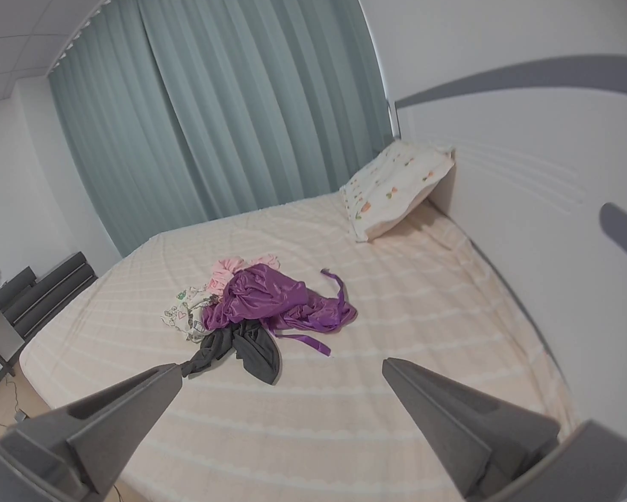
Operator: Determine whether the point at [166, 267] is positioned at a distance of less than 50 centimetres from the camera.
(a) Yes (b) No
Robot: (b)
Operator: Estimate the distance from the camera to the point at [283, 78].
(a) 1152 centimetres (b) 268 centimetres (c) 556 centimetres (d) 129 centimetres
Robot: (d)
Operator: How far does the point at [130, 275] sit from the point at [283, 78]?
(a) 162 centimetres (b) 292 centimetres
Robot: (a)
Operator: Work out which of the point at [359, 389] and the point at [316, 326] is closer to the camera.
(a) the point at [316, 326] (b) the point at [359, 389]
Robot: (b)
Operator: Give me the depth of the point at [152, 251].
(a) 36 centimetres (b) 129 centimetres (c) 68 centimetres (d) 19 centimetres
Robot: (b)
Operator: depth of the point at [130, 275]
(a) 196 centimetres (b) 100 centimetres (c) 381 centimetres (d) 744 centimetres
Robot: (b)
Operator: I want to know how far the point at [151, 209] is from the camera.
(a) 45 centimetres (b) 22 centimetres (c) 193 centimetres (d) 93 centimetres
Robot: (c)
Operator: So how far is the point at [166, 267] from the point at [151, 209]?
(a) 144 centimetres (b) 316 centimetres
Robot: (a)
